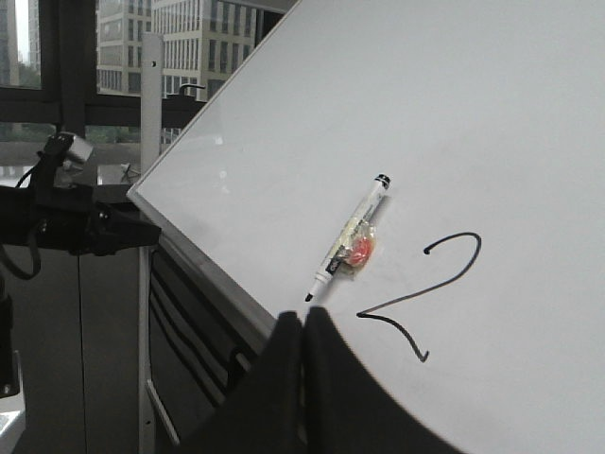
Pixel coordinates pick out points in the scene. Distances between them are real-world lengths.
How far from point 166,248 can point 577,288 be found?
576 millimetres

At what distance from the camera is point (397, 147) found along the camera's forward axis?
488mm

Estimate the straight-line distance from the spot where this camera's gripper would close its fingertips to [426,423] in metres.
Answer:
0.23

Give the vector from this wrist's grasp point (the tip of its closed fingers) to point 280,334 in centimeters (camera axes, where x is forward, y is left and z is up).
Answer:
(-2.1, 0.6, 0.7)

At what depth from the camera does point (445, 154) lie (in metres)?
0.44

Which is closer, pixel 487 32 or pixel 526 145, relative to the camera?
pixel 526 145

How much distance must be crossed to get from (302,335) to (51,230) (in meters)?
0.43

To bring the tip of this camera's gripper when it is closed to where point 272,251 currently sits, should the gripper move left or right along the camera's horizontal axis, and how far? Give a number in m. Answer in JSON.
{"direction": "left", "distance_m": 0.038}

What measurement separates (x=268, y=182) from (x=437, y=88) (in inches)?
9.38

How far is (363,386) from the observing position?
0.256 feet

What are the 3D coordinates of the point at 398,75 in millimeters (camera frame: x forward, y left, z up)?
(570, -113, 174)

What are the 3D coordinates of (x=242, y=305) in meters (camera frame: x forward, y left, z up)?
(0.487, 0.067, -0.093)

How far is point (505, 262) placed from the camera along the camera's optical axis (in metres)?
0.33

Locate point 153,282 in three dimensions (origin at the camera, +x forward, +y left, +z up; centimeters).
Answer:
(92.5, 30.4, -13.0)

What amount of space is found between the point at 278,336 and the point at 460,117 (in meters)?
0.41

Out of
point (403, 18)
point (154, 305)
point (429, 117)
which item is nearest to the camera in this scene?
point (429, 117)

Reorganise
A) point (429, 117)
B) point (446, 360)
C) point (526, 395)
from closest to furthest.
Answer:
point (526, 395) → point (446, 360) → point (429, 117)

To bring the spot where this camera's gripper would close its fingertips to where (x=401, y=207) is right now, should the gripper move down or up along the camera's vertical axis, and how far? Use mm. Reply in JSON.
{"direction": "up", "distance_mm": 41}

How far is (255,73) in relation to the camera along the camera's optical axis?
0.89 metres

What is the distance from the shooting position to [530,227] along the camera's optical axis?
338mm

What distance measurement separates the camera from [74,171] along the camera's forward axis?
0.47 meters

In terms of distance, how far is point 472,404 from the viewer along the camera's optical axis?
29.0 centimetres

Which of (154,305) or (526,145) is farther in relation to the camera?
(154,305)

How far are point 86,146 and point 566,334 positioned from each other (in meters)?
0.45

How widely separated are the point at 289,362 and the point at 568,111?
1.249ft

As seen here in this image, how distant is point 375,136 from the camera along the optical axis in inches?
20.63

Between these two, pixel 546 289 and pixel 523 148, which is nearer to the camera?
pixel 546 289
